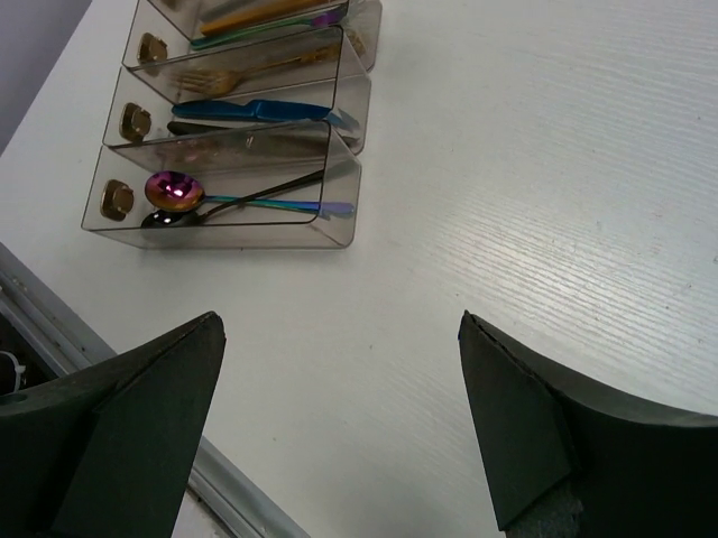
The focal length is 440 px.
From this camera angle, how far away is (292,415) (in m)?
0.330

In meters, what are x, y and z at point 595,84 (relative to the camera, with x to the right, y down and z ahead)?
(0.164, -0.133, 0.302)

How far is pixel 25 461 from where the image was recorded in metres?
0.061

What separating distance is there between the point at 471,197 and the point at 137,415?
0.896 feet

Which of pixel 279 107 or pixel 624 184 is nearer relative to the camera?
pixel 624 184

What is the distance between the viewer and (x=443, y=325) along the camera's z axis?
303 mm

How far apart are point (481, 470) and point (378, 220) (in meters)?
0.189

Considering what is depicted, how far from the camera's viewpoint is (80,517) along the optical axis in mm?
75

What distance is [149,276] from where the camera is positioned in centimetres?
42.2

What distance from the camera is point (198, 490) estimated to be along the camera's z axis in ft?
1.133

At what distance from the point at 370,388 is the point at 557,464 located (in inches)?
9.50

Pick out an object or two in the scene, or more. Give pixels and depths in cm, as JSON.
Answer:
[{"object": "gold fork", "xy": [226, 82], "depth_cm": 42.6}, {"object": "purple spoon", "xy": [174, 191], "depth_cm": 40.1}, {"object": "blue knife", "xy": [259, 110], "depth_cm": 40.5}]

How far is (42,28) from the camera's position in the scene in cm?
57.7

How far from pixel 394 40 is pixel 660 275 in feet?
0.911

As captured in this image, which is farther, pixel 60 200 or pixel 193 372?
pixel 60 200

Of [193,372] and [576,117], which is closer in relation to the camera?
[193,372]

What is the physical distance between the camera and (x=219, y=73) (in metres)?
0.419

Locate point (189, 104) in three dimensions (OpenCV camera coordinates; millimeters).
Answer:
(-175, -175, 447)
